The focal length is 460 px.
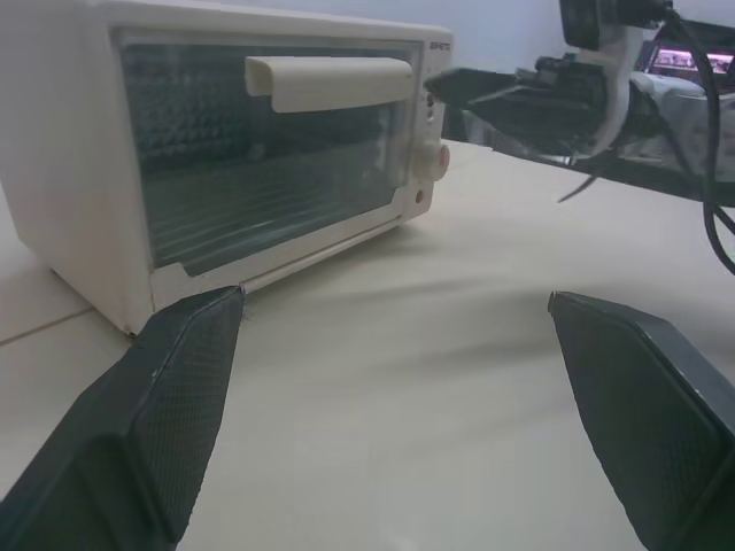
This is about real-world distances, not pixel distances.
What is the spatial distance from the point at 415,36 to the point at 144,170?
0.683 feet

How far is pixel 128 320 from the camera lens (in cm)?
23.8

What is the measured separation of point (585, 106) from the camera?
0.266 metres

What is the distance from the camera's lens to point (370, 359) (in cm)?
27.4

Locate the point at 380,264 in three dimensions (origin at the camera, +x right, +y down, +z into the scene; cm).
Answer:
(1.1, -1.1, 38.3)

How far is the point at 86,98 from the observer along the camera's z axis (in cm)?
18.8

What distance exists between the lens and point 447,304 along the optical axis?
33.8cm

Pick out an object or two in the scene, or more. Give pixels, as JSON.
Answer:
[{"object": "oven", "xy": [230, 172]}]

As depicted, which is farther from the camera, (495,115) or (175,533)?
(495,115)

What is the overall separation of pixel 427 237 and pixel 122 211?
28.5cm

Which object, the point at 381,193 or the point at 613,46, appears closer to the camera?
the point at 613,46

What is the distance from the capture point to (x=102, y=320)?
286 millimetres

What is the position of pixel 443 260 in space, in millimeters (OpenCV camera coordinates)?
(67, -15, 399)

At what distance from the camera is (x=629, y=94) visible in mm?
270

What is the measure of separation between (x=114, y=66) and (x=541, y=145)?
0.776ft

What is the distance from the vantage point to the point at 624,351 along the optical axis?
0.075 meters

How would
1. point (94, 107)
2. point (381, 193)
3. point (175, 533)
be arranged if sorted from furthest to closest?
point (381, 193)
point (94, 107)
point (175, 533)
